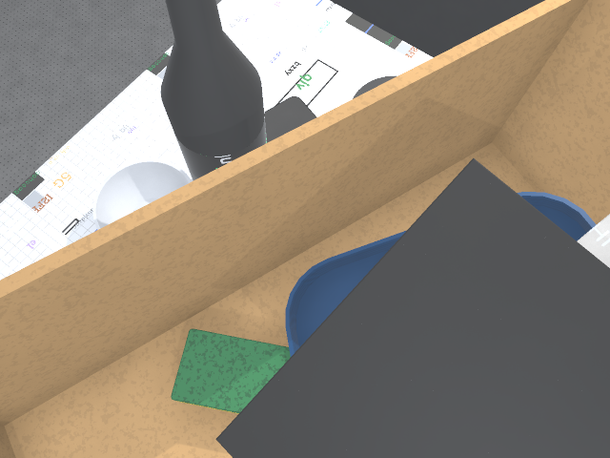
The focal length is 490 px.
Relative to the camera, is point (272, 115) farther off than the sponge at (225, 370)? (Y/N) Y
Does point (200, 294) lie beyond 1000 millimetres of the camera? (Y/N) N
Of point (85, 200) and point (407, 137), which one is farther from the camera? point (85, 200)
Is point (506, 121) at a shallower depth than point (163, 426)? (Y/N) N
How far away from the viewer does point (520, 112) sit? 511 millimetres
